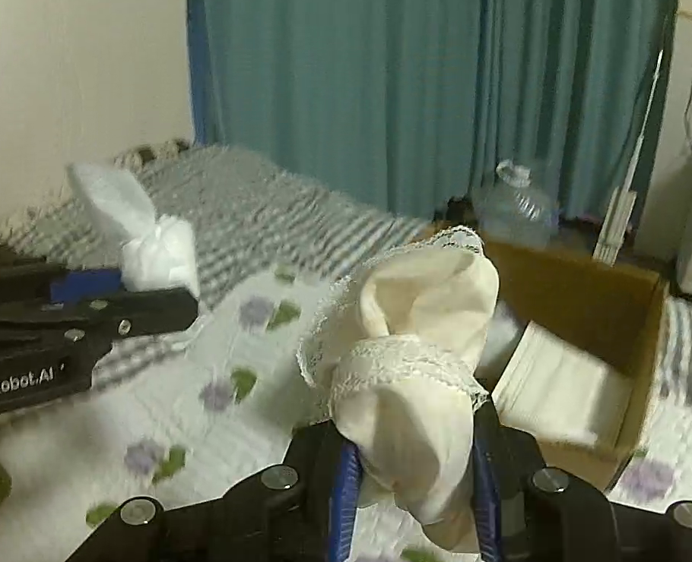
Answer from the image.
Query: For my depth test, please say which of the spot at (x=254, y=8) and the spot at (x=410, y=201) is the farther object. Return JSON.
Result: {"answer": "spot at (x=410, y=201)"}
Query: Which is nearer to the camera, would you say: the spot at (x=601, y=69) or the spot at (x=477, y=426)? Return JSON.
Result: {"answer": "spot at (x=477, y=426)"}
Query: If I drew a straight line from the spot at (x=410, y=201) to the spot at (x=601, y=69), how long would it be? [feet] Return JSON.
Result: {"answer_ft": 3.6}
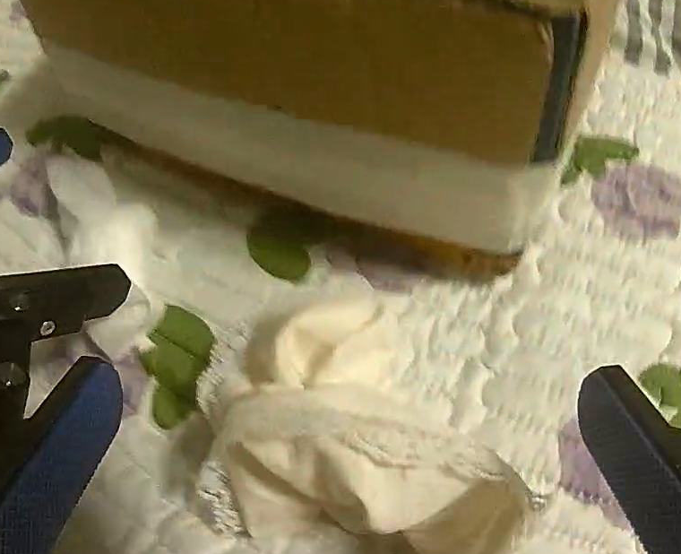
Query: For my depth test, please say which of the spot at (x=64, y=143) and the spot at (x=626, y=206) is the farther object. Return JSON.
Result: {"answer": "spot at (x=64, y=143)"}
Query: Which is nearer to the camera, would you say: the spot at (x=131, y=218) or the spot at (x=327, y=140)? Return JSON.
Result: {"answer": "spot at (x=327, y=140)"}
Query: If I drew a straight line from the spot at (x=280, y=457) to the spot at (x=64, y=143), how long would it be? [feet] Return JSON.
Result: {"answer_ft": 0.7}
